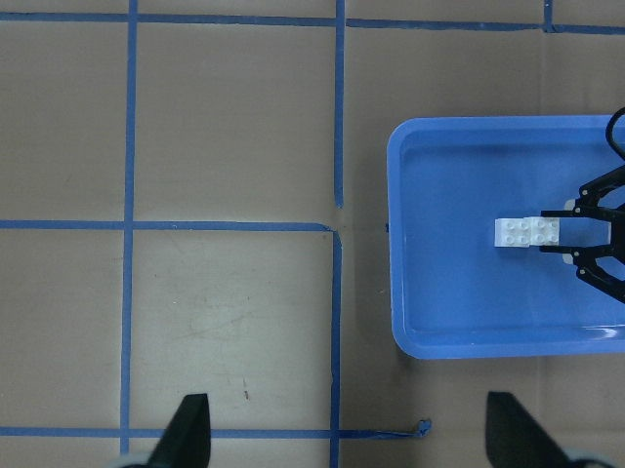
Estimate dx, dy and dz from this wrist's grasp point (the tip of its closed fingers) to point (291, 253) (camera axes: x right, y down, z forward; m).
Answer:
(-0.040, -0.036, 0.366)

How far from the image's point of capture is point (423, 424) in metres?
0.524

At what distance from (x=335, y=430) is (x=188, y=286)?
0.238 meters

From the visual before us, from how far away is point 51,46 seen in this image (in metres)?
0.522

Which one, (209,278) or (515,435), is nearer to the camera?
(515,435)

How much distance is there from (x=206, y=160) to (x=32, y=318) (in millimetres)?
269

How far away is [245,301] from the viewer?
52.4 cm

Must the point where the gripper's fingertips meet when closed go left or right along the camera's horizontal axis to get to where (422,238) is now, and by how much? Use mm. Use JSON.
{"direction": "right", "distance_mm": 113}

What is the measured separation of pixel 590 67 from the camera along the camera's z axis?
535mm

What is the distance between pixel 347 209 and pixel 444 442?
0.966 ft

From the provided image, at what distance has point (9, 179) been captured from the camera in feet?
1.704

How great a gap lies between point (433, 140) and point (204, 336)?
0.348 metres

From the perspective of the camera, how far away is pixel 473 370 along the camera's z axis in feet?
1.732

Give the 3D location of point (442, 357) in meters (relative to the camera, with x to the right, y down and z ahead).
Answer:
(0.140, 0.133, 0.496)

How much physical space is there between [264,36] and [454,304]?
0.384m

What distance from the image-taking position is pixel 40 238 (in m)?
0.520

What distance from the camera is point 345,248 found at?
0.527 m

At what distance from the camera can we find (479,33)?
534mm

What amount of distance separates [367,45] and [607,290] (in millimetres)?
369

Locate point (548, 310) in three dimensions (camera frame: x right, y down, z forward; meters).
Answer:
(0.273, 0.087, 0.529)

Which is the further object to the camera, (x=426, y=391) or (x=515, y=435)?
(x=426, y=391)

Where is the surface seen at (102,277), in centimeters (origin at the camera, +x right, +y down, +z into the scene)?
(-24.5, 4.8, 52.1)

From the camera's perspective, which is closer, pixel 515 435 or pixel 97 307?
pixel 515 435

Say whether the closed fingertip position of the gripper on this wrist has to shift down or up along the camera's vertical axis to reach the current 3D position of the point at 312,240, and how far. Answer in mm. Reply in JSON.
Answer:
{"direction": "up", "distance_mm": 52}

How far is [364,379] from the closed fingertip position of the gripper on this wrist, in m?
0.384
